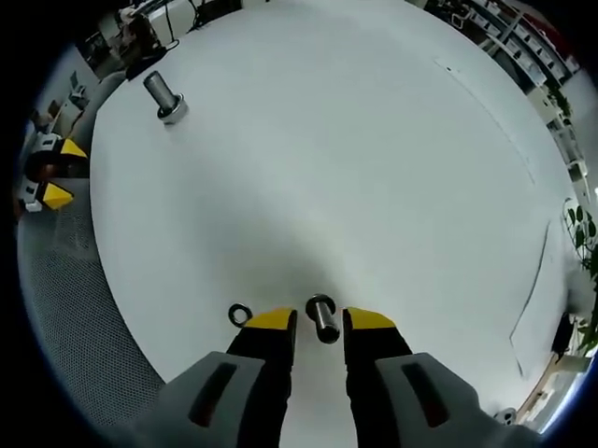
Find out if the point at [395, 108] is farther than 9.7 cm from the camera
Return a boolean.
Answer: true
How far does the point at [357, 200] lie from the point of view of this shot?
Answer: The distance from the camera to the point at [357, 200] is 14.9 cm.
What's the depth of the point at [176, 298] in this frame?
Answer: The point at [176, 298] appears at a camera distance of 12.9 cm.
What distance separates the point at [225, 347] from the camera?
Answer: Measured from the camera, the point at [225, 347] is 12.3 cm away.
